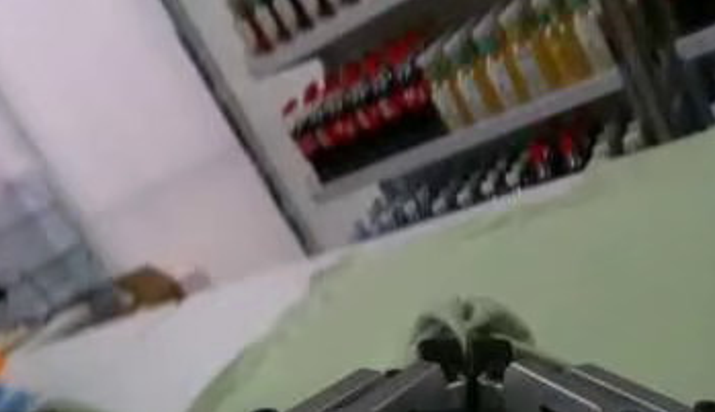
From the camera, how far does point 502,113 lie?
1464mm

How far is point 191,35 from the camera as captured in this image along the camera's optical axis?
1705 millimetres

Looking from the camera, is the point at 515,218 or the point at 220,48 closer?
the point at 515,218

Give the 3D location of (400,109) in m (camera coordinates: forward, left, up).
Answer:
(1.592, -0.105, 0.226)

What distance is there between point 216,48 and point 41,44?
2.896 feet

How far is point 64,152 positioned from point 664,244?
315.6 cm

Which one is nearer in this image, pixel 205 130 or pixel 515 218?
pixel 515 218

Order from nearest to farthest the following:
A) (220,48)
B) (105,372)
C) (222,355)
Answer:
(222,355) → (105,372) → (220,48)

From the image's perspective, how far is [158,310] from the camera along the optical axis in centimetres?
115.5

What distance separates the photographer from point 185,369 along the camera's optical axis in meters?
0.808

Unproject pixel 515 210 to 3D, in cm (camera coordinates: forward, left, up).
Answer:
(67.8, -16.2, -0.4)

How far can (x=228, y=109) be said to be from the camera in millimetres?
1721

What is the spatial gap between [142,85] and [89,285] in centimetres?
125.5

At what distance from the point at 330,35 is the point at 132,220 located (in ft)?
6.353

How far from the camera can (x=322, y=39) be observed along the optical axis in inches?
63.95

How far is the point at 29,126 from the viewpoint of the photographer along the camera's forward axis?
10.662 ft

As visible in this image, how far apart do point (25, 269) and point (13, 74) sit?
3.063 ft

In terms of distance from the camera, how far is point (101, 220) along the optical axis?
10.959ft

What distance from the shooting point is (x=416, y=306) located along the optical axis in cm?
60.6

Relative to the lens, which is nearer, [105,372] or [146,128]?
[105,372]

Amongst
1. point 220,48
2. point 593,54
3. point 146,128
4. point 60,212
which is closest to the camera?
point 593,54

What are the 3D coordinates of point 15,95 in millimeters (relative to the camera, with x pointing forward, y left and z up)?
(3200, 1488, 489)

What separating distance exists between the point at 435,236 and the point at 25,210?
10.632 feet
